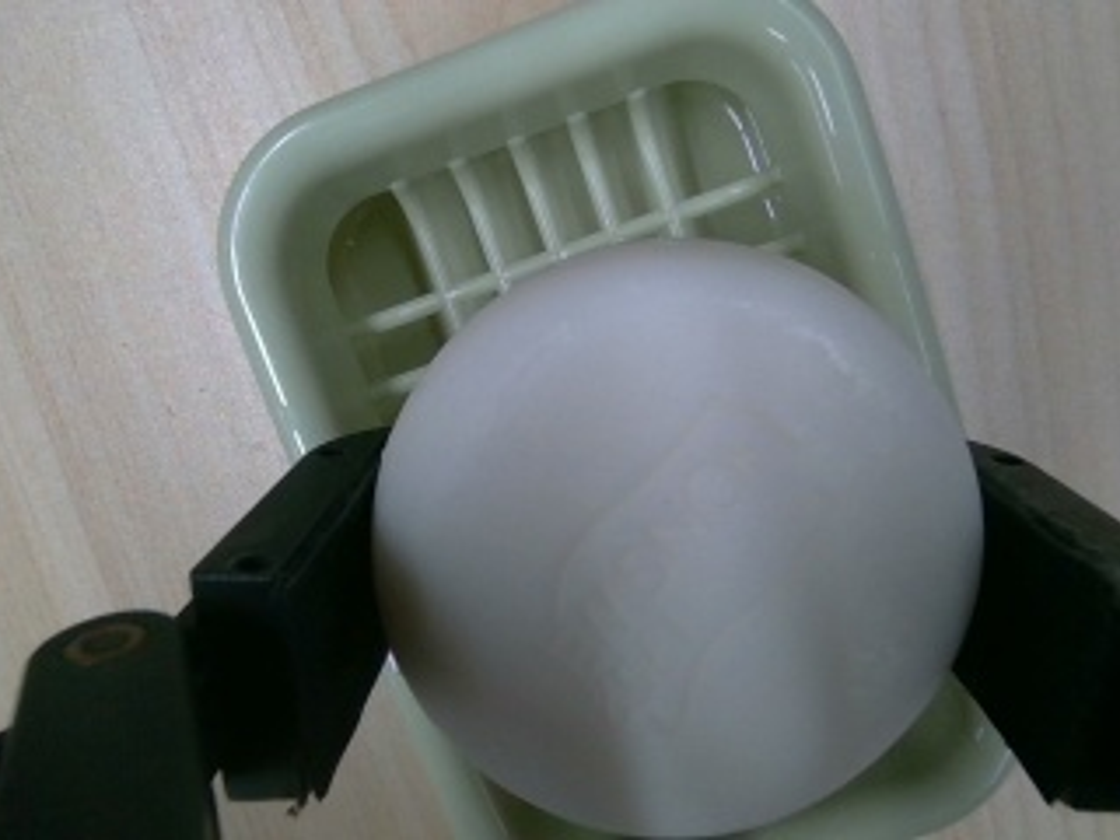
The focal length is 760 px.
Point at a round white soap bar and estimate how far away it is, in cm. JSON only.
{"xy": [680, 523], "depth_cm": 6.6}
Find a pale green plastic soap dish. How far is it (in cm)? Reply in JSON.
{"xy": [659, 117], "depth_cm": 11.1}
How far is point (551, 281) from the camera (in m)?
0.067
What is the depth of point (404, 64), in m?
0.124
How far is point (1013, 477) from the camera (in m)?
0.081
